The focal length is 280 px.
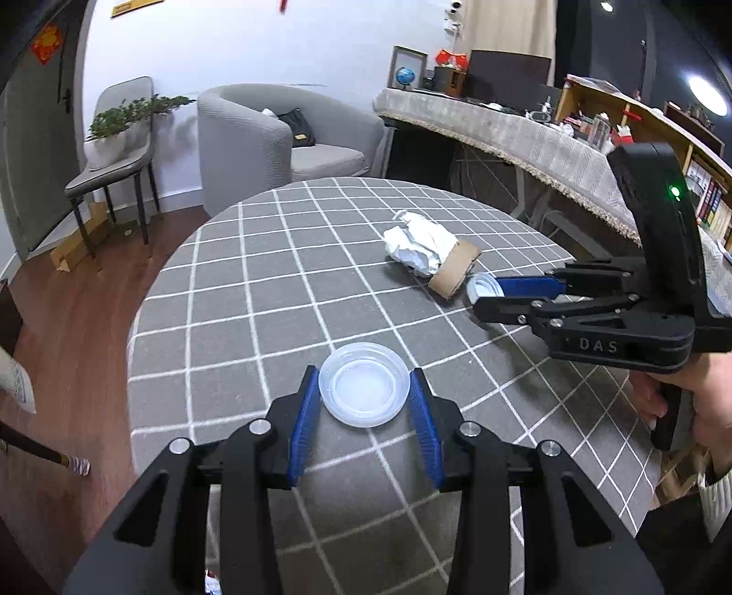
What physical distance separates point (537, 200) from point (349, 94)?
1.15 meters

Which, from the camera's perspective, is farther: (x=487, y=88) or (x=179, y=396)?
(x=487, y=88)

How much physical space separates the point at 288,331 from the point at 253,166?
0.77m

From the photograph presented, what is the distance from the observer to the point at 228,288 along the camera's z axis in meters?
0.17

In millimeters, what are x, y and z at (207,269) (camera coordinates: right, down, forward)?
(-116, -25, 184)

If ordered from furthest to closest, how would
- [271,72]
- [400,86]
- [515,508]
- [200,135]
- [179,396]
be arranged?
1. [400,86]
2. [271,72]
3. [200,135]
4. [179,396]
5. [515,508]

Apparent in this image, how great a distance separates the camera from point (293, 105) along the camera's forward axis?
1094 millimetres

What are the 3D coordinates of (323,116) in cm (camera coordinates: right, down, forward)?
(-19.2, -89.1, 111.3)

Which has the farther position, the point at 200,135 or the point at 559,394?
the point at 200,135

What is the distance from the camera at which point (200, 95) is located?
72.5 cm

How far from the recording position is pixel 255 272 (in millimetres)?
190

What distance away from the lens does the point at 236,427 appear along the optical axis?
0.11 meters

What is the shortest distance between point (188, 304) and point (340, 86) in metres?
1.60

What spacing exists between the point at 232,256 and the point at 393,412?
6.49 inches

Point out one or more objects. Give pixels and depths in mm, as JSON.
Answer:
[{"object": "plastic lid", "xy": [365, 385], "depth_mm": 127}]

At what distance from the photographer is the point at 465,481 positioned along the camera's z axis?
0.06 metres

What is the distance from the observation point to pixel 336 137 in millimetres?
1145

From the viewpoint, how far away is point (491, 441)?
70 mm
